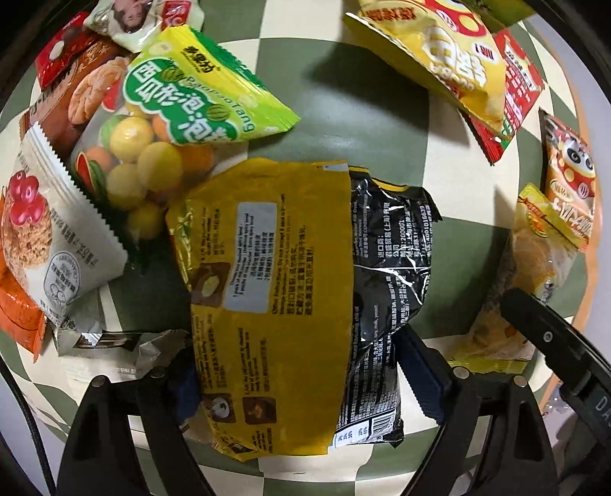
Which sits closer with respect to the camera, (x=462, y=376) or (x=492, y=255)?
(x=462, y=376)

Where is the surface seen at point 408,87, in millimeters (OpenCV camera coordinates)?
(63, -105, 107)

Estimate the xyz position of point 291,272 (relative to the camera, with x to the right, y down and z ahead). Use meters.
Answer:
(-0.005, 0.005, 0.083)

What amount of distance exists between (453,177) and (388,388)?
126 mm

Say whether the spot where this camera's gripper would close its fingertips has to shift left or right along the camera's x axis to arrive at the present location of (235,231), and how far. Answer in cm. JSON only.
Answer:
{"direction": "left", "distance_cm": 2.6}

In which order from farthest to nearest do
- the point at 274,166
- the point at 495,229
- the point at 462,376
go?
the point at 495,229 > the point at 274,166 > the point at 462,376

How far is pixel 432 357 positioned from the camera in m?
0.080

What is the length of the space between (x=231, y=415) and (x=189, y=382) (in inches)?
0.92

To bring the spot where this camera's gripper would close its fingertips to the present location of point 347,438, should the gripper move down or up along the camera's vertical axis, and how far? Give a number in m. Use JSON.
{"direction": "down", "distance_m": 0.054}

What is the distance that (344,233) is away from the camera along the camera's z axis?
0.276 feet

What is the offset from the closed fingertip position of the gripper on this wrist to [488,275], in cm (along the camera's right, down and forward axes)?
(13.4, -2.2, 0.3)

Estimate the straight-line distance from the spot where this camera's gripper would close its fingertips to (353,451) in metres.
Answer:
0.139

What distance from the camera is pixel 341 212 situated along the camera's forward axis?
86mm

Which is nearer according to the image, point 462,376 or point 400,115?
point 462,376

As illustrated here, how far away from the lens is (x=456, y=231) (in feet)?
0.408

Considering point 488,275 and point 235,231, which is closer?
point 235,231

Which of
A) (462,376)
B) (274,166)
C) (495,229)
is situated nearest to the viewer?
(462,376)

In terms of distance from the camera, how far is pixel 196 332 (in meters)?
0.079

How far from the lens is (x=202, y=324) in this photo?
79 millimetres

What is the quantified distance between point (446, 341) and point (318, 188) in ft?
0.449

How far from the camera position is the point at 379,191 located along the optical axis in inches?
3.75

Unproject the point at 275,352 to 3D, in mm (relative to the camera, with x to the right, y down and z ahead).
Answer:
(-11, 34, 79)

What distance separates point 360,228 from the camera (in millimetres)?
88

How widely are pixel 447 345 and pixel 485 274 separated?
0.058 metres

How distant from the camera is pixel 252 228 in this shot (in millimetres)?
86

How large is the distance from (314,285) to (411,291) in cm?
4.5

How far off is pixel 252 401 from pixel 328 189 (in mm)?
88
